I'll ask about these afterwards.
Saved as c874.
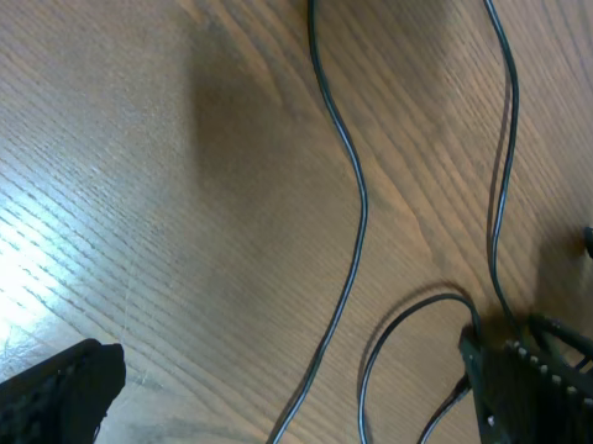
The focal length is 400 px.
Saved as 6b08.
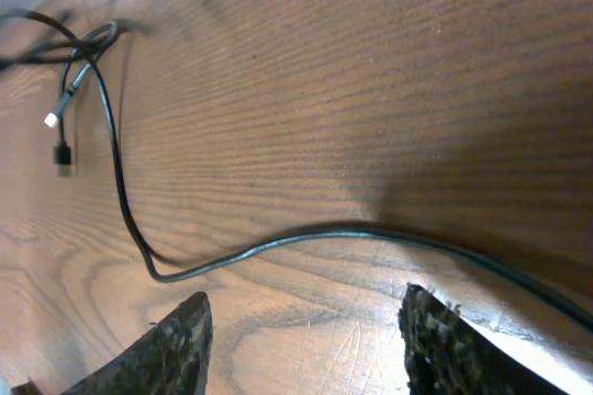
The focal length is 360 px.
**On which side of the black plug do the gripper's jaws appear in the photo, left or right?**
right

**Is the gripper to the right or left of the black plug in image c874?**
left

